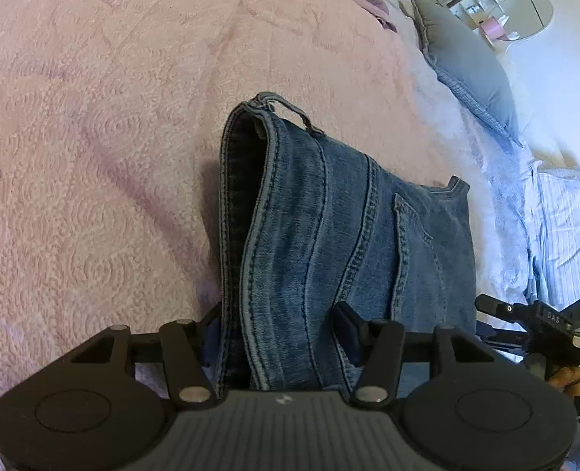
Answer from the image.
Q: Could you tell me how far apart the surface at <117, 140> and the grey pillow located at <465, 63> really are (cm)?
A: They're about 82.6 cm apart.
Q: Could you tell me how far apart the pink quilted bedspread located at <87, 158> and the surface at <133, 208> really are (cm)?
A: They're about 4.0 cm apart.
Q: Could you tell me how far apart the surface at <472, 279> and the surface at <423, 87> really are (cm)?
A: They're about 41.0 cm apart.
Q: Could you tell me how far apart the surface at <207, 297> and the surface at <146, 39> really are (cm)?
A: They're about 20.1 cm apart.
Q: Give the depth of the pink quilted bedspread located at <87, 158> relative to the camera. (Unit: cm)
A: 13.0 cm or so.
